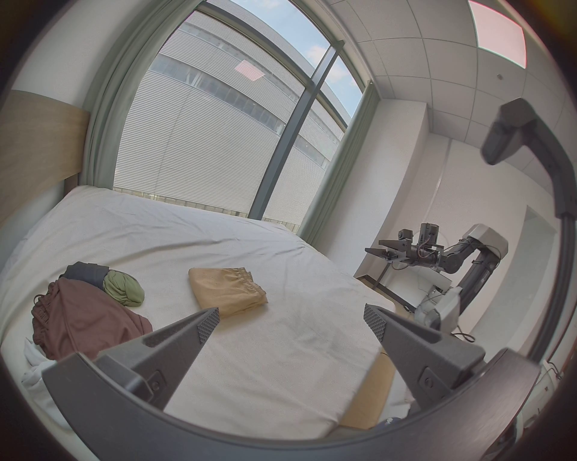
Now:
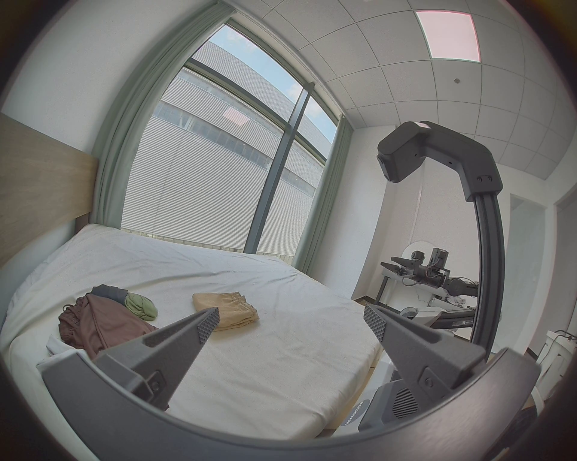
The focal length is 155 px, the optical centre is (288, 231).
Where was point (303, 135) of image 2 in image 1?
[326, 96]
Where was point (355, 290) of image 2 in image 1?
[359, 267]
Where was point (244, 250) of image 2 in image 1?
[249, 215]
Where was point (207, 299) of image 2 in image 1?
[206, 277]
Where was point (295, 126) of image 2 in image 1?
[319, 84]
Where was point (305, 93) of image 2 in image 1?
[332, 51]
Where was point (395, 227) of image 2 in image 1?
[407, 211]
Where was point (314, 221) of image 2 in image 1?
[326, 191]
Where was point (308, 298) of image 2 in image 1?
[317, 276]
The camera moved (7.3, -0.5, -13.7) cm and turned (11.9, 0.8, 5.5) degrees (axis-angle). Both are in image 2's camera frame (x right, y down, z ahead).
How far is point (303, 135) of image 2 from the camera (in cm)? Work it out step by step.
Match in image 1: (326, 96)
Lens distortion: too large to triangulate
Depth ≈ 199.5 cm
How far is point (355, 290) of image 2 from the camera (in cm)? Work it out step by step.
Match in image 1: (359, 267)
Lens distortion: too large to triangulate
Depth ≈ 201.9 cm
